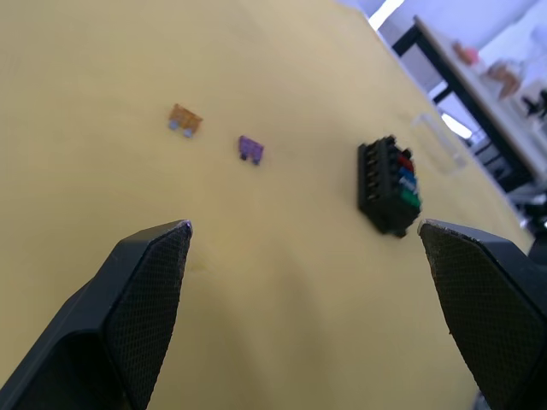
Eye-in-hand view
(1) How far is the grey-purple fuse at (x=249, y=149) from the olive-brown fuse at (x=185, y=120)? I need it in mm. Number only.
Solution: 45
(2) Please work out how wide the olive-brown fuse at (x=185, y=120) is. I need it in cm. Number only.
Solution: 1.9
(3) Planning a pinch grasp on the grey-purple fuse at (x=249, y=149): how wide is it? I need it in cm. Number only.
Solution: 1.7
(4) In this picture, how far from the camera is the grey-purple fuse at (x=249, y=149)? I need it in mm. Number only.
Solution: 227
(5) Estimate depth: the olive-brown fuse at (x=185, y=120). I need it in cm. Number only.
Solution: 20.8
